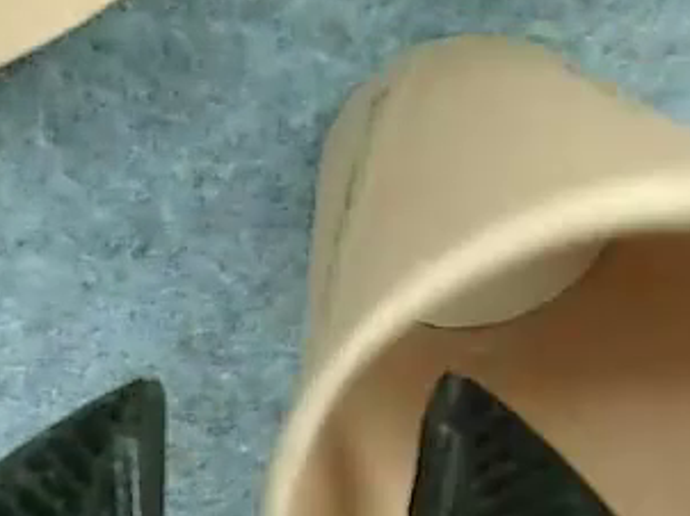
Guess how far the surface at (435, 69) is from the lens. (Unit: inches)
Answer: 6.2
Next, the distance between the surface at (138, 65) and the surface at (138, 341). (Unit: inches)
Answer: 2.1
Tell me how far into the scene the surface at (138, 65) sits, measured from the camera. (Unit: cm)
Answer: 17.6
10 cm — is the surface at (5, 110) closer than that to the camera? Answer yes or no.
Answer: No.
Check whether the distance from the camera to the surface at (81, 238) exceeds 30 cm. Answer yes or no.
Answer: No.
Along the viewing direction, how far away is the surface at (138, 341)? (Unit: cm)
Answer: 19.8
